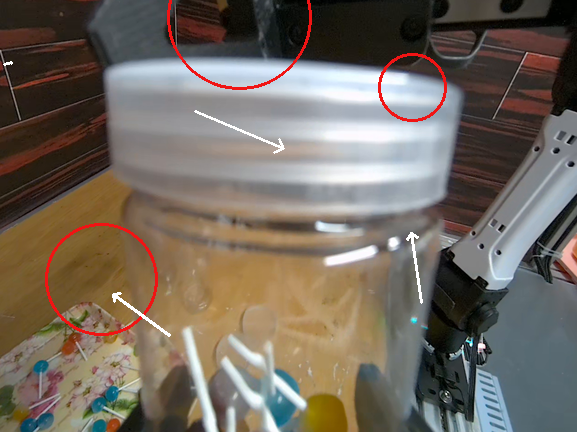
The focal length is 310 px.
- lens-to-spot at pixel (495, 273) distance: 39 centimetres
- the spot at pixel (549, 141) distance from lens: 34 centimetres
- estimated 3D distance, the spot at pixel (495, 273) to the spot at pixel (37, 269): 65 centimetres
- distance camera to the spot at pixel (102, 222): 57 centimetres
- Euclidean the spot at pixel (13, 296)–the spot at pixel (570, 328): 91 centimetres
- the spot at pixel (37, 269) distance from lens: 46 centimetres
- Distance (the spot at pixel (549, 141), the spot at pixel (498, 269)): 14 centimetres
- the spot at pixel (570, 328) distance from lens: 58 centimetres
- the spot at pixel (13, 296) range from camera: 42 centimetres
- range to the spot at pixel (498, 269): 39 centimetres
